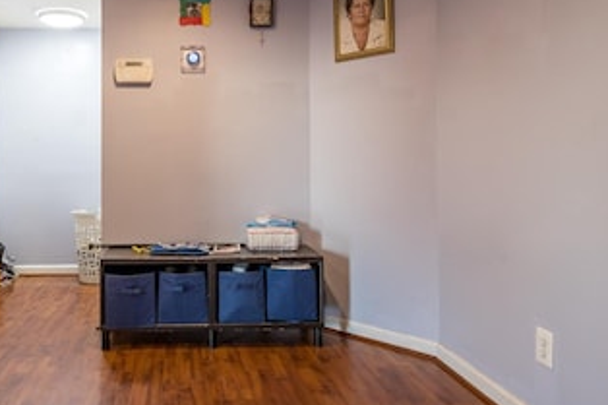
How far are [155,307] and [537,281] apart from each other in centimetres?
177

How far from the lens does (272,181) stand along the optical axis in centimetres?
345

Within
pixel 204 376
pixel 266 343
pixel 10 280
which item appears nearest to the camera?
pixel 204 376

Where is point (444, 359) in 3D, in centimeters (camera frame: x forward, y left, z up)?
(296, -64, -74)

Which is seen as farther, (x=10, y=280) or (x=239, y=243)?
(x=10, y=280)

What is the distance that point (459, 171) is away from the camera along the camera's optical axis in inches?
109

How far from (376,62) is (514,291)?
1378mm

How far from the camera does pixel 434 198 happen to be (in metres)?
2.98

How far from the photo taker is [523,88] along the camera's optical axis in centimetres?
227

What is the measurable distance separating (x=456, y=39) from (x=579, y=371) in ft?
4.80

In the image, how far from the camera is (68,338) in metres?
3.01

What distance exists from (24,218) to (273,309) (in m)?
2.66

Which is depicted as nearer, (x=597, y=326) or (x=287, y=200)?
(x=597, y=326)

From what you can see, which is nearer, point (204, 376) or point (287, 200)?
point (204, 376)

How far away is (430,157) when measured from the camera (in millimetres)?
2975

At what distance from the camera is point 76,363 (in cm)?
266

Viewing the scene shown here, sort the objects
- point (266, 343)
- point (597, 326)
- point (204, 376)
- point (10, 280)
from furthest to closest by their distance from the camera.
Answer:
point (10, 280)
point (266, 343)
point (204, 376)
point (597, 326)

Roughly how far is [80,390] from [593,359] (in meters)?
1.89

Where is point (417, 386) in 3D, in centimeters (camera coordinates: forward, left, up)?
(269, -46, -79)

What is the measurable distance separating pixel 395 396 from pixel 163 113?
194 centimetres

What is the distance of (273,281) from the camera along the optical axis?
3.08m

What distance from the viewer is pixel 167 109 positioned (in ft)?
10.8

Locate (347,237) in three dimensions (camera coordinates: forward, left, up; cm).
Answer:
(334, -22, -19)
